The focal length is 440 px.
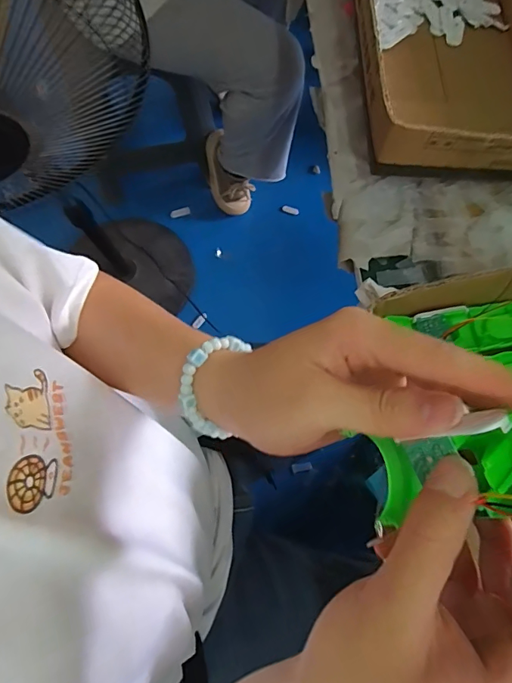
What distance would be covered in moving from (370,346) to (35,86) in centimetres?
37.6

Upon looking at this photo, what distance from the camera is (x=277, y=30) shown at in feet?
2.539

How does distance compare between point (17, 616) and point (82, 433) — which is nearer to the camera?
point (17, 616)

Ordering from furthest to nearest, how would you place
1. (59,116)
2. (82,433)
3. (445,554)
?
(59,116) > (82,433) > (445,554)

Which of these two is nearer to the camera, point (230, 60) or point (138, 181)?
point (230, 60)

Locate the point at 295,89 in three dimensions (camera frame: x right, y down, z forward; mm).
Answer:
(81, -517, 871)

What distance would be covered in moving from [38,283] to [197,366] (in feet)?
0.396

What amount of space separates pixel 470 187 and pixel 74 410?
0.460 meters

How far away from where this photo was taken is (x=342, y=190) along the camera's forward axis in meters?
0.506

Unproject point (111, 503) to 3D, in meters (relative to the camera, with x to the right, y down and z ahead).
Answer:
(-0.083, 0.093, 0.268)

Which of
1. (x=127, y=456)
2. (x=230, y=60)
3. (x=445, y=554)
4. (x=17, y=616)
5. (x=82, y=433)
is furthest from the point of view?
(x=230, y=60)

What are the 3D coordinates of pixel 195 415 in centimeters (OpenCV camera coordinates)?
(-3.3, 4.0, 25.0)

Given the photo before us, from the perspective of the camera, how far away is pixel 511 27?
0.541 metres

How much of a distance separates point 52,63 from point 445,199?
403 mm

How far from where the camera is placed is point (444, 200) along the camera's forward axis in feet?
1.547

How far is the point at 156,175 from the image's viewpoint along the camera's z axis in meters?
1.231

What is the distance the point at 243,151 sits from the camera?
1.066m

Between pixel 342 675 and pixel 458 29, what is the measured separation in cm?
68.8

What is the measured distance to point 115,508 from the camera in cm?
27.1

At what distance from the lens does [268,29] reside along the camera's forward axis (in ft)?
2.529

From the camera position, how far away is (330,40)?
56.2 cm

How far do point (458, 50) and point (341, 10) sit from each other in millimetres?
170
